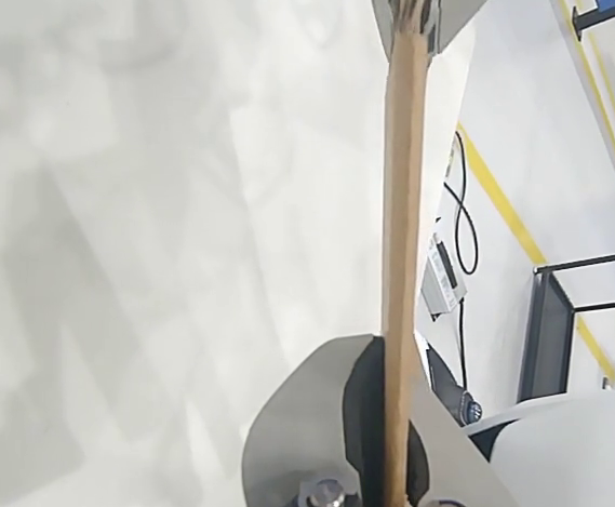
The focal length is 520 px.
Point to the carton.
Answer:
(401, 235)

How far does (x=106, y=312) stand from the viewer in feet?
0.783

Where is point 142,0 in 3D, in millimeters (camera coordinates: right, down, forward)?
(-77, -118, 291)

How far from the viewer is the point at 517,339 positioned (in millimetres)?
1949

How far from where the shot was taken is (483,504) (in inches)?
3.27

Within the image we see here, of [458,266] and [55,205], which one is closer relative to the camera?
[55,205]

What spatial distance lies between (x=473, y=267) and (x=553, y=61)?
150.9cm

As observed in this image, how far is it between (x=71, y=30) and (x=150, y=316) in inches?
4.91

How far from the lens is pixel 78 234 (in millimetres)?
239

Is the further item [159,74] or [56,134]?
[159,74]

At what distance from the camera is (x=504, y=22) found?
90.95 inches

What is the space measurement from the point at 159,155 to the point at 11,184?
2.83 inches

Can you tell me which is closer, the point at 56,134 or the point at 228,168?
the point at 56,134

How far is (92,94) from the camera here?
26.0cm

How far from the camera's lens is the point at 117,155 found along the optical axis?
262 millimetres

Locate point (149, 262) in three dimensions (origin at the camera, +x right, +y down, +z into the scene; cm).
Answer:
(-7.3, 0.5, 26.0)

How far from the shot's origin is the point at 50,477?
0.666ft

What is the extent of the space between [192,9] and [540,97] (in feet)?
8.319
